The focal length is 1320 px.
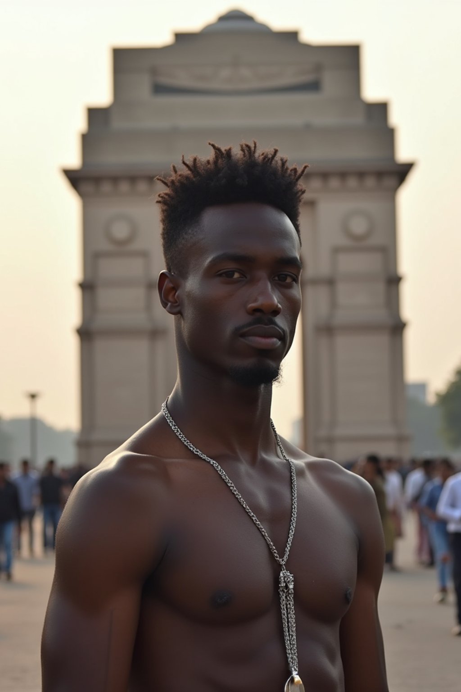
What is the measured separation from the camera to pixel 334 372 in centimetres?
3453

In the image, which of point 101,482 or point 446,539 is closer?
point 101,482

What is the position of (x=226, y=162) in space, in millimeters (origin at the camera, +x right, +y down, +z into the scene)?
(-8, -363, 2621)

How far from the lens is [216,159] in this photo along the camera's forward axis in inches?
104

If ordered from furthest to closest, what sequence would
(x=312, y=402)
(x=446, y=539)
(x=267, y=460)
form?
(x=312, y=402) → (x=446, y=539) → (x=267, y=460)

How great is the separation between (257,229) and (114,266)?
1304 inches

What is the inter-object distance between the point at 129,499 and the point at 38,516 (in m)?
42.2

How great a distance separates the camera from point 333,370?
34531 millimetres

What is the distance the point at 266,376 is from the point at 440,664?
26.1 feet

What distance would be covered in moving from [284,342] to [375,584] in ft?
1.95

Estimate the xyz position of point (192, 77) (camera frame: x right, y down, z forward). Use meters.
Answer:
(-1.04, -7.46, 36.75)

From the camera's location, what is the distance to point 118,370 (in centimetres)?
3456

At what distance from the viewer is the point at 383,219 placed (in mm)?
35812

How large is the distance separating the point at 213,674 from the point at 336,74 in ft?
116

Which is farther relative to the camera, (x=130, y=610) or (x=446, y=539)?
(x=446, y=539)

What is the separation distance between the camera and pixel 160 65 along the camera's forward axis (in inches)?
1447

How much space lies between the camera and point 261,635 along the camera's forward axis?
2.41m

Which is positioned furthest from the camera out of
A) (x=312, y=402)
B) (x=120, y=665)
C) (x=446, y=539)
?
(x=312, y=402)

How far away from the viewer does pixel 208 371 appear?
2.55 metres

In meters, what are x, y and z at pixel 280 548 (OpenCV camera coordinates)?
(0.09, 0.38, 2.50)

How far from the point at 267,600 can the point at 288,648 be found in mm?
96

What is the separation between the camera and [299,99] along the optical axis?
36281mm

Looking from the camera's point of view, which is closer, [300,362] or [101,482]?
[101,482]
